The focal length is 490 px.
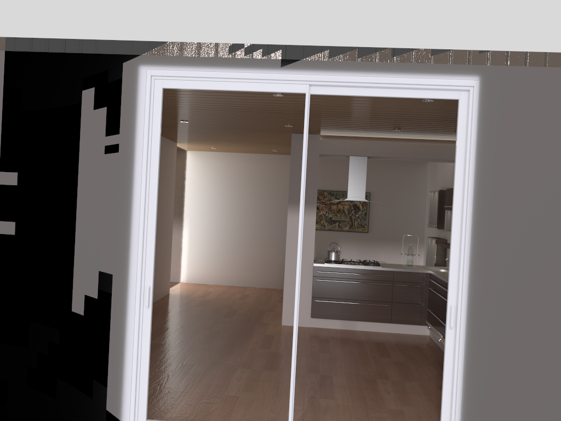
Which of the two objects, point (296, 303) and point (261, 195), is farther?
point (261, 195)

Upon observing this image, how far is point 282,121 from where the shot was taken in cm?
591

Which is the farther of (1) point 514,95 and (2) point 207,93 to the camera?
(2) point 207,93

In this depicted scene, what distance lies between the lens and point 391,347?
19.8 ft

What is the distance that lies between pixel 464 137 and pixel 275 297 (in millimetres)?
6040

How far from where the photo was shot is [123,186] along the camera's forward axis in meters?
3.46

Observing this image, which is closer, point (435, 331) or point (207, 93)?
point (435, 331)

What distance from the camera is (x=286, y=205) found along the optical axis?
32.1ft

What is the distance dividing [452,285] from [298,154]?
381 cm

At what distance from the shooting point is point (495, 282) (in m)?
3.28

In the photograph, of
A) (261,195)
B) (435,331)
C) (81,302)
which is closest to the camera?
(81,302)

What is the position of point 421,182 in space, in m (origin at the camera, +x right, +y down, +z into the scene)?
(2.78, -0.56, 9.57)

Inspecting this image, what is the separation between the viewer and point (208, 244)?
32.5 feet

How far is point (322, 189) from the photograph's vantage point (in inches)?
383

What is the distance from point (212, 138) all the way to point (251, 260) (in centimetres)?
302

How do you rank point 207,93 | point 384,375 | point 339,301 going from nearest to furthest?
point 207,93
point 384,375
point 339,301

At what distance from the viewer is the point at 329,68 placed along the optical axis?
11.0 feet

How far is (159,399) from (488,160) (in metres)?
3.21

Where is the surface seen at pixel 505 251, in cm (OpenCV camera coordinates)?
(152, 28, 327)

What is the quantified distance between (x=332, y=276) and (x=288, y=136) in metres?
2.13

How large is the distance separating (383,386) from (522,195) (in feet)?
7.74

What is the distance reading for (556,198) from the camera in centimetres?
324

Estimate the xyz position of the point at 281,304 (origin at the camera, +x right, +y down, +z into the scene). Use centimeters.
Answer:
(1, 160, 828)
